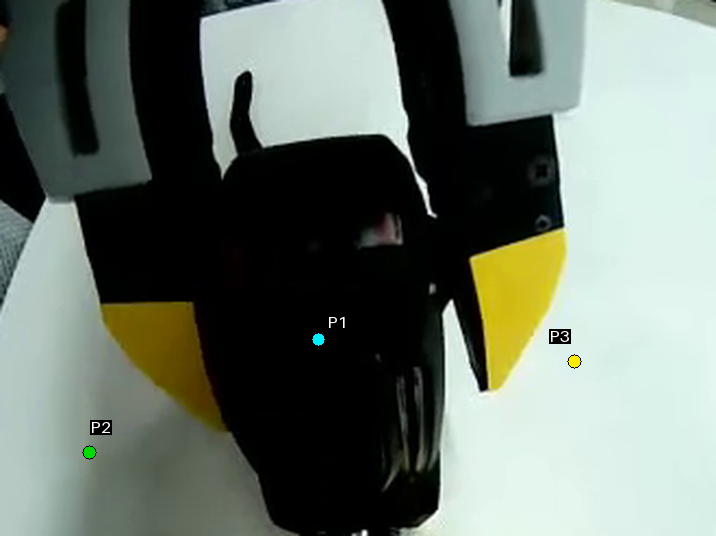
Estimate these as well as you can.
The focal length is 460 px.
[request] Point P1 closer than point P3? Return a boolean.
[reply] True
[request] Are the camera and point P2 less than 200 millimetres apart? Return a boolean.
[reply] True
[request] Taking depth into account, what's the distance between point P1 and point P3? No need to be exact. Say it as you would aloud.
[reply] One hundred ten millimetres.
